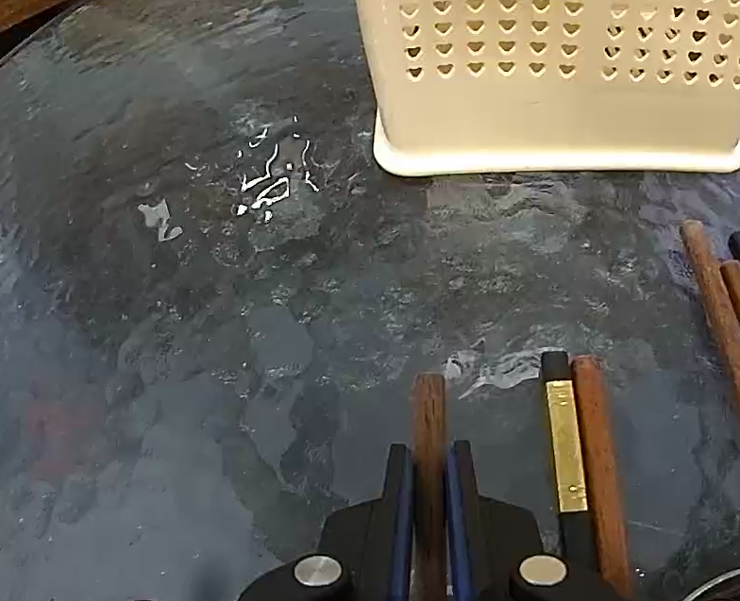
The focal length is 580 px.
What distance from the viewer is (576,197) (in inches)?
6.93

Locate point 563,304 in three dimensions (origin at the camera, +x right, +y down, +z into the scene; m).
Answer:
(0.053, 0.001, 0.153)

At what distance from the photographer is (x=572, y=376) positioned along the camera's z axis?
13.4cm

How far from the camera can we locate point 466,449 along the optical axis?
0.114 meters

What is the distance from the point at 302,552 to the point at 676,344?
110 millimetres

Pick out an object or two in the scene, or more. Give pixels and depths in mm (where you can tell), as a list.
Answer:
- brown wooden chopstick [430,421]: 133 mm
- round textured glass table [75,315]
- gold band [563,449]

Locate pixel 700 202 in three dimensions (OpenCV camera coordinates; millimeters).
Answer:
(109, -33, 168)

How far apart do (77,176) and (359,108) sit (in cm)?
12.5

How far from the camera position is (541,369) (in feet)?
0.452

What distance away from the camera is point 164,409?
0.152 meters

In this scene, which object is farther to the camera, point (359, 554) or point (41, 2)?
point (41, 2)

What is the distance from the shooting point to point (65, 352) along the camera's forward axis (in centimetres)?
16.9

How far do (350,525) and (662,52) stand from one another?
0.150 metres

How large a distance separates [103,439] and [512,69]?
0.519ft

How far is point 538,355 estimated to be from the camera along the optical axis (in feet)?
0.476

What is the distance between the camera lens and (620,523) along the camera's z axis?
0.360 feet

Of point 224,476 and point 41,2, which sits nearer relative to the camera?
point 224,476

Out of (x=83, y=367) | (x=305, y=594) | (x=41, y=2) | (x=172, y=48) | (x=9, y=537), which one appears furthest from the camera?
(x=41, y=2)
